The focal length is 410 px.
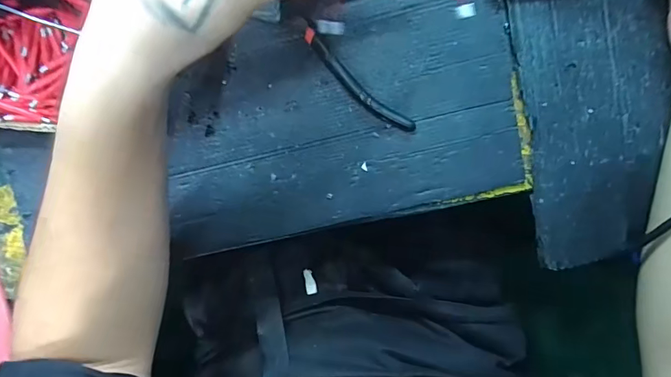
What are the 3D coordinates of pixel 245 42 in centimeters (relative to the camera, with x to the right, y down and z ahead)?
(-6.9, -11.2, 31.5)

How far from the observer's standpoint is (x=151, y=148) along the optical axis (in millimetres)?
224

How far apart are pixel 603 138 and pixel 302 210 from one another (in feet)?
0.765

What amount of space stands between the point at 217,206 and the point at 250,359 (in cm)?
14.9

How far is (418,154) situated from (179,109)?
0.626ft

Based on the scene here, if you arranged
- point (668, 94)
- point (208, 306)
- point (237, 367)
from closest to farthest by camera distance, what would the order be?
1. point (668, 94)
2. point (237, 367)
3. point (208, 306)

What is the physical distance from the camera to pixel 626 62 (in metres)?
0.298

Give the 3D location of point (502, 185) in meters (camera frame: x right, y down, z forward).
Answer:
(0.129, -0.002, 0.316)

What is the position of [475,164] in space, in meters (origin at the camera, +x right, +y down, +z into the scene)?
(0.108, -0.018, 0.316)

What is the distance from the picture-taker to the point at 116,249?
0.237m

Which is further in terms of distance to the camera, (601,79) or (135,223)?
(601,79)

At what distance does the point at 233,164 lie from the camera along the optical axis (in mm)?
329

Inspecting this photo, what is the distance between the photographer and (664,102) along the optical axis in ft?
0.969

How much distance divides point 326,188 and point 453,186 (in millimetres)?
99

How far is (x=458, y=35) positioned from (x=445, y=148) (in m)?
0.083

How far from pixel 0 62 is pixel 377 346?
366mm

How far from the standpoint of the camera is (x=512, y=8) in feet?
0.979

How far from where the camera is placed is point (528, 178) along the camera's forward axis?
0.313 metres

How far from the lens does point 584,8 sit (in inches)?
11.64

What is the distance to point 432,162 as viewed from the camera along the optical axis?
316 millimetres

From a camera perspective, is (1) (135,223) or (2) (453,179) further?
(2) (453,179)

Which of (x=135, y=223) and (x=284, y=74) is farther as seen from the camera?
(x=284, y=74)

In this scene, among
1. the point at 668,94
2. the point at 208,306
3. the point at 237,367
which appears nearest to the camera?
the point at 668,94
